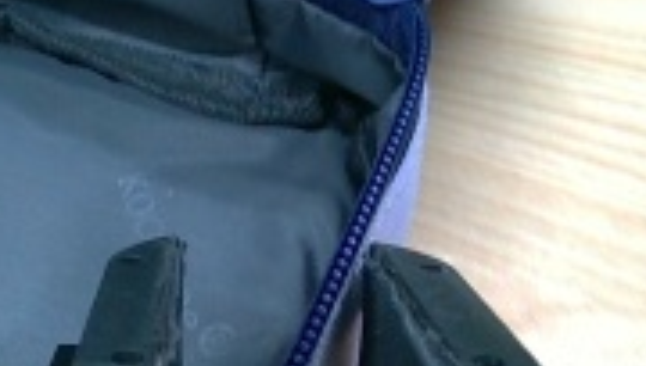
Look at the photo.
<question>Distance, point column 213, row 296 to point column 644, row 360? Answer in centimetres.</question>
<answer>7.1 centimetres</answer>
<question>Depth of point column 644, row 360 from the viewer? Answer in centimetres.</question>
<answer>13.3 centimetres</answer>
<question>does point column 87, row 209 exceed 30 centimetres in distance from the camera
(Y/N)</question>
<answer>N</answer>
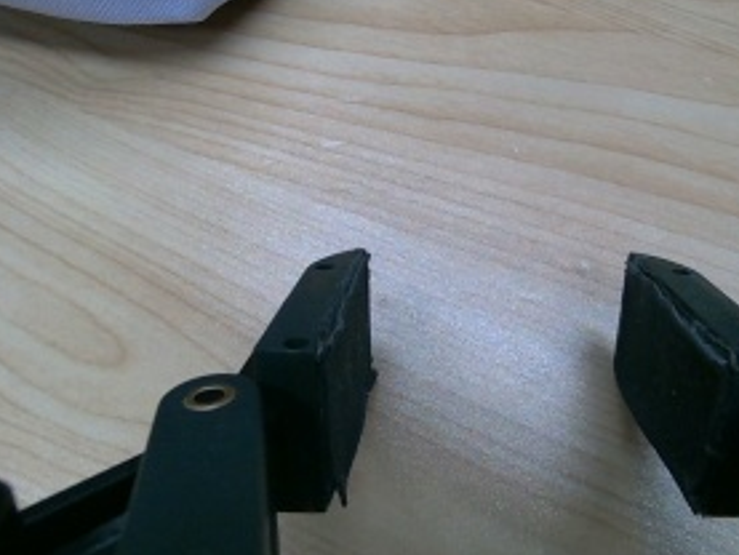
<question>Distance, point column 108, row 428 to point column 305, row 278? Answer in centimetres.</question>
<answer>5.0 centimetres</answer>
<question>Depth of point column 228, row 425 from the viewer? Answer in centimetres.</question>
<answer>6.3 centimetres</answer>
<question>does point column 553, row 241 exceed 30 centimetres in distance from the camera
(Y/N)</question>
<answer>N</answer>
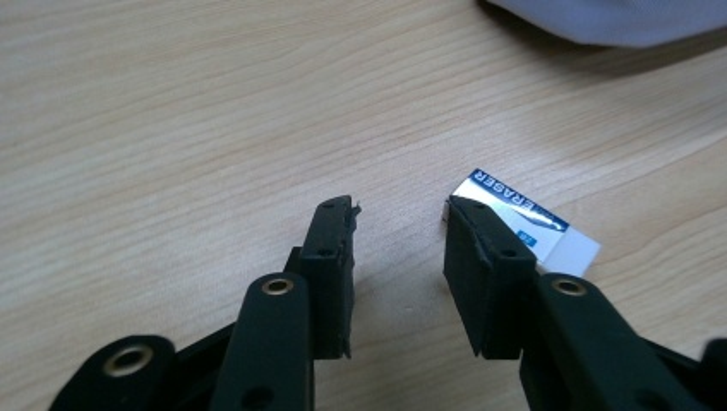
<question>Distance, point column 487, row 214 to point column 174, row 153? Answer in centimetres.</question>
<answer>12.4 centimetres</answer>
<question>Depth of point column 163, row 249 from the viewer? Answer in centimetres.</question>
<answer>12.7 centimetres</answer>
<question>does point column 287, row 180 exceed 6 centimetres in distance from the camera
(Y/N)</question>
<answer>Y</answer>
